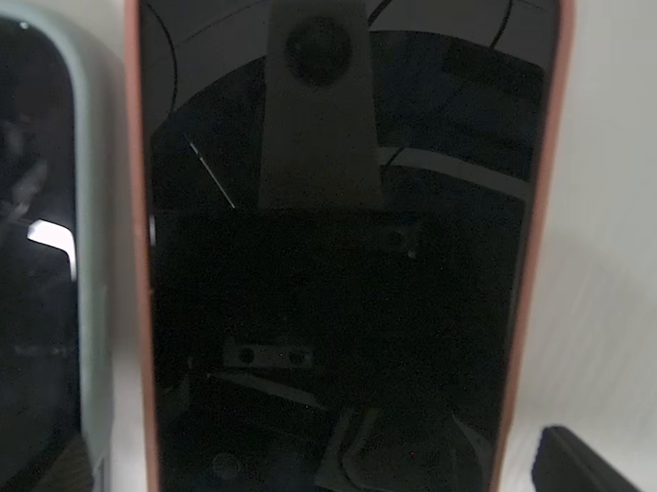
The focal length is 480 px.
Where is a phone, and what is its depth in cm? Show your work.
Position in the image: (345, 68)
Opposite edges: (138, 269), (533, 269)
Apparent size = 533 - 138 = 395 px
Real size ~ 7.6 cm
Depth = focal length * real size / apparent size = 480 * 7.6 / 395 = 9.2 cm
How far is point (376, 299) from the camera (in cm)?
9.4
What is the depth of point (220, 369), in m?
0.097
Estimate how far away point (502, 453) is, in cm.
10.2
